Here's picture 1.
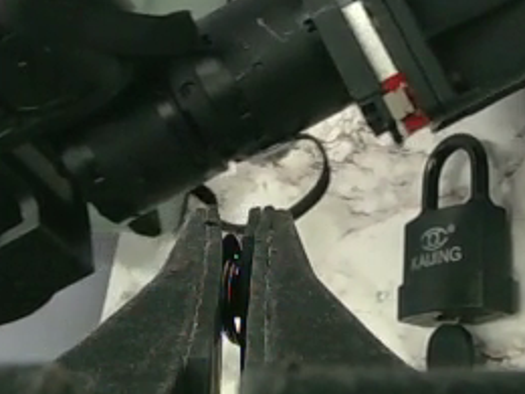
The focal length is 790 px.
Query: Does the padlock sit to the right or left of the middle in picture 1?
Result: right
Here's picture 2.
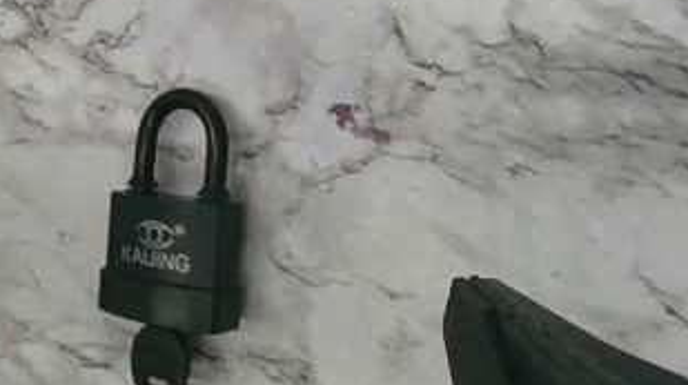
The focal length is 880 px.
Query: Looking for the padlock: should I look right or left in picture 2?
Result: left
